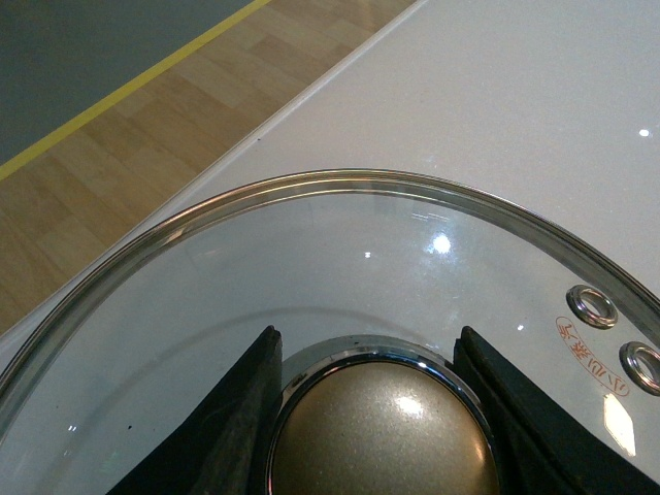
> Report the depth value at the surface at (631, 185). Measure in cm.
25.5 centimeters
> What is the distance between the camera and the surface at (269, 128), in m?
0.281 meters
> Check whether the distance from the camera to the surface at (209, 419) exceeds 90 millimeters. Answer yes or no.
No
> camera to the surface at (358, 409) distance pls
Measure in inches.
3.1 inches
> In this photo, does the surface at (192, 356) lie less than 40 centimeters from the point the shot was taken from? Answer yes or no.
Yes
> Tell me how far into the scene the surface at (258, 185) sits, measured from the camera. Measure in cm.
17.7 centimeters
